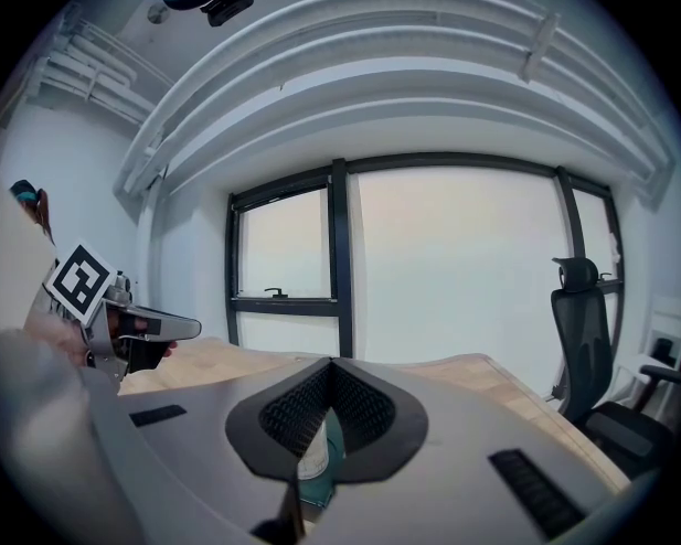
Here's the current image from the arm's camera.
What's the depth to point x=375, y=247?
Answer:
Somewhere near 91.2 cm.
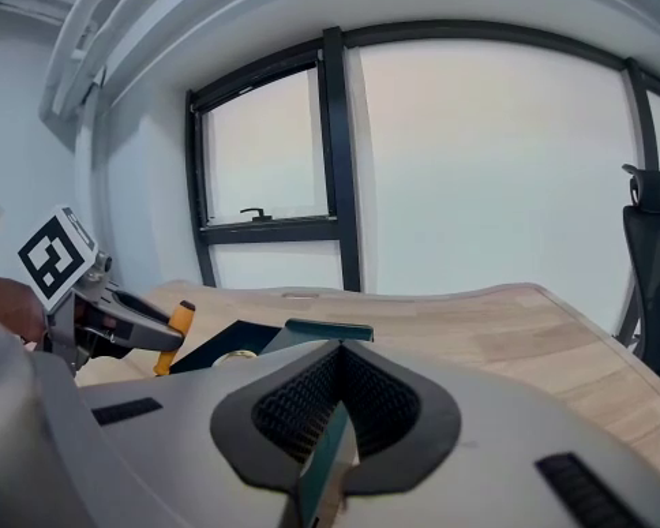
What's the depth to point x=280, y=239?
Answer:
Somewhere near 92.7 cm.
